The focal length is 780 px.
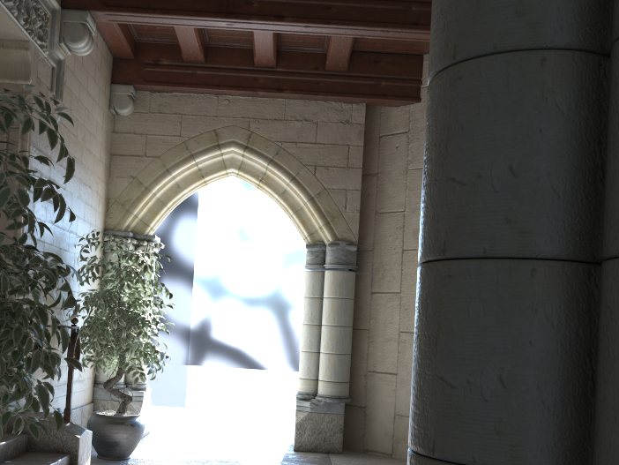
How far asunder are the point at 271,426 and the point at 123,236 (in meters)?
2.68

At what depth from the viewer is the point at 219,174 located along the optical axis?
6.79m

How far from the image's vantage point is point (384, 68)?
6.64 metres

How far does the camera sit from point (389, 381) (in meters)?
6.42

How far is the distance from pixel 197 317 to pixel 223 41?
10.0 ft

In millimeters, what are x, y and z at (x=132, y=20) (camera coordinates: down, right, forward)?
(-1371, -1153, 5196)

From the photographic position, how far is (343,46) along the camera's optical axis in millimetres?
6066

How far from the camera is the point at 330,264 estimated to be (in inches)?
258

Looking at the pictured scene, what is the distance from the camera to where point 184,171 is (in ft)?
21.9

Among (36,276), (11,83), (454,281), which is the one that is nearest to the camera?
(454,281)

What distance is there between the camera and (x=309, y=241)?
22.2 feet

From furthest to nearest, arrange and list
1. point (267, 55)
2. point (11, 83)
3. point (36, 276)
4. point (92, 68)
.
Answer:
1. point (267, 55)
2. point (92, 68)
3. point (11, 83)
4. point (36, 276)

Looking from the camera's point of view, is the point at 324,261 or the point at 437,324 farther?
the point at 324,261

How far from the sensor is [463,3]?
37.4 inches

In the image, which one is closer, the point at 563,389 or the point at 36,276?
the point at 563,389

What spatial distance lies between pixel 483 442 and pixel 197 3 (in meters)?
4.68

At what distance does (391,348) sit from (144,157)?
8.57 ft

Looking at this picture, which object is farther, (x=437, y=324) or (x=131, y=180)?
(x=131, y=180)

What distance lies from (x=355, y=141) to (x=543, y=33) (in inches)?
229

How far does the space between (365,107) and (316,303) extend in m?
1.70

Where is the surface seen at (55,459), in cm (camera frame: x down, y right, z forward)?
(123, -138, 411)

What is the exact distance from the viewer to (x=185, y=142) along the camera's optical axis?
664cm

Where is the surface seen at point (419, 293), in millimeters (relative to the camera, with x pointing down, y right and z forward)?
(76, 136, 970)
